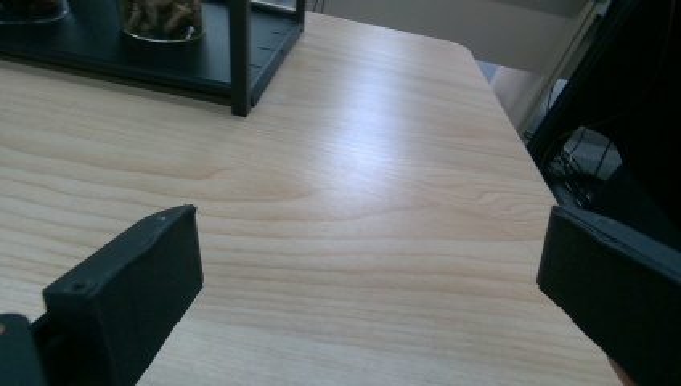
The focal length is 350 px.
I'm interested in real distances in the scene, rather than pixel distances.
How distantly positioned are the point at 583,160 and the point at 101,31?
6.456 ft

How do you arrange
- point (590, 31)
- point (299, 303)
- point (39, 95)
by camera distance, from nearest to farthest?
point (299, 303) → point (39, 95) → point (590, 31)

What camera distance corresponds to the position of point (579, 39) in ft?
4.602

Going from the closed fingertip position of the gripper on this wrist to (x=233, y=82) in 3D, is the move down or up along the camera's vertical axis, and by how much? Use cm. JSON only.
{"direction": "up", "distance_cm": 7.4}

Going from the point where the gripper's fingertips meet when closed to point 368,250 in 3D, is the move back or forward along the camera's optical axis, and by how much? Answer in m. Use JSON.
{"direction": "forward", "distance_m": 0.050}

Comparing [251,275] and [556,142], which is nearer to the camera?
[251,275]

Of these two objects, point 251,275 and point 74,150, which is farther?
point 74,150

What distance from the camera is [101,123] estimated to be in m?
0.199

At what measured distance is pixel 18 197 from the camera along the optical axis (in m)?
0.151

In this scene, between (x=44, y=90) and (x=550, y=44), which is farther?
(x=550, y=44)

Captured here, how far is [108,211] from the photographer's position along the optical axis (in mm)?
153

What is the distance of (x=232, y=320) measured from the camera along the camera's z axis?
0.126m

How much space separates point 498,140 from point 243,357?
235mm

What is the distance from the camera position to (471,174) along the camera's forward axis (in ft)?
0.737

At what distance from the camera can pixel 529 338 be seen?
0.142 m

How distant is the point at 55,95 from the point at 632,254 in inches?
10.99

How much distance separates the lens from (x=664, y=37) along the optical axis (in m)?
0.945

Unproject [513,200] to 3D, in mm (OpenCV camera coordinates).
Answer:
(106, 5, 212)

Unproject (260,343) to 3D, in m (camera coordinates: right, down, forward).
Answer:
(-0.028, 0.053, 0.122)

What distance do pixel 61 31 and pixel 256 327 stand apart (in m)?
0.272

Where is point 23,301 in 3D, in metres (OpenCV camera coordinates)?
(-0.106, 0.037, 0.117)

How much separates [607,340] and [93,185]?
0.196 metres

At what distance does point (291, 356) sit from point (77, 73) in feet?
0.785

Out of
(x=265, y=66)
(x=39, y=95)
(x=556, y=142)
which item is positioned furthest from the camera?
(x=556, y=142)

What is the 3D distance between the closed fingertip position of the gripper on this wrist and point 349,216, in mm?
65

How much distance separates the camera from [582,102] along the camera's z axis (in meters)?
1.153

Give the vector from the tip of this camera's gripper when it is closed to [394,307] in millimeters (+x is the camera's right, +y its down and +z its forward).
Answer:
(13, 40, 29)
